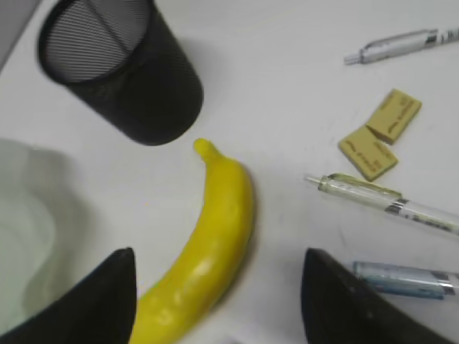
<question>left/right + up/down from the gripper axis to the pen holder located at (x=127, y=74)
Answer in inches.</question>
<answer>left by 2 and up by 2</answer>
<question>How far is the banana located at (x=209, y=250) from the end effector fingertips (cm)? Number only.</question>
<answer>13</answer>
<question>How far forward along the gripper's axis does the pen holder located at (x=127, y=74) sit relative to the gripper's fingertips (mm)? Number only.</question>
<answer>140</answer>
